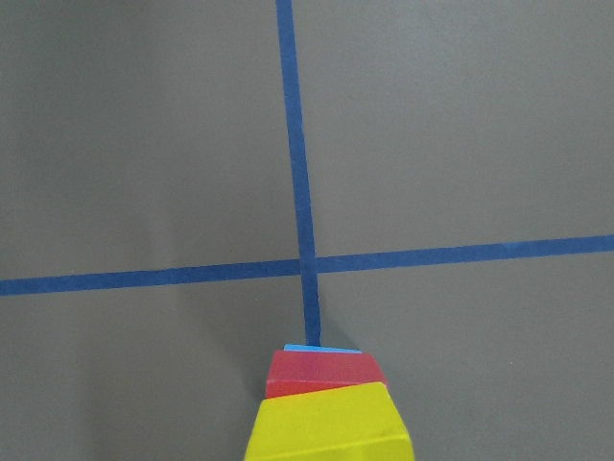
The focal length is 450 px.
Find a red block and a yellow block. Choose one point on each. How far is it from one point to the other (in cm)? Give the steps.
Red block: at (297, 372), depth ≈ 20.2 cm
Yellow block: at (352, 423), depth ≈ 16.0 cm
Difference in the image plane ≈ 2.1 cm
Depth difference = 20.2 − 16.0 = 4.2 cm
Straight-line distance = √(difference in the image plane² + depth difference²) = √(2.1² + 4.2²) = 4.7 cm
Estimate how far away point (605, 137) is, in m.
0.28
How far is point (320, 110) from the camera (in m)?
0.28
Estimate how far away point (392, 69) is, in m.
0.28
